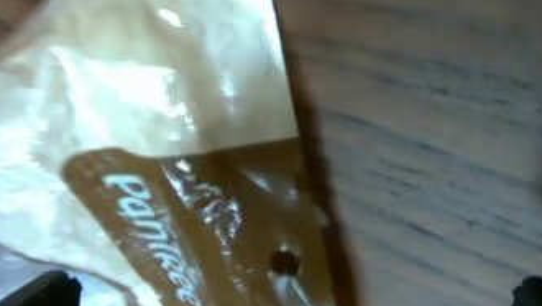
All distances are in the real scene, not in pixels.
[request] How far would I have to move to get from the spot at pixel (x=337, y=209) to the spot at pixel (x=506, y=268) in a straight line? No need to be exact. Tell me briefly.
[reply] Looks like 4 cm.
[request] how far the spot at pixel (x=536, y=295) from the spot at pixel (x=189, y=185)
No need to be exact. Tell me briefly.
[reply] The distance is about 8 cm.
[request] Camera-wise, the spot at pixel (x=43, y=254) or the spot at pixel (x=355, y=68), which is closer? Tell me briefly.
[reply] That would be the spot at pixel (x=355, y=68).
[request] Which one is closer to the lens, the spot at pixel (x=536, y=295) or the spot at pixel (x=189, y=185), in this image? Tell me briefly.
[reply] Looks like the spot at pixel (x=536, y=295).
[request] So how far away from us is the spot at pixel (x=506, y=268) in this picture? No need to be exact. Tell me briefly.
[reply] About 12 cm from the camera.
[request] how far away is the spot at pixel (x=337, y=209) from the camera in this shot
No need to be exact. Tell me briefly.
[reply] Maybe 13 cm.
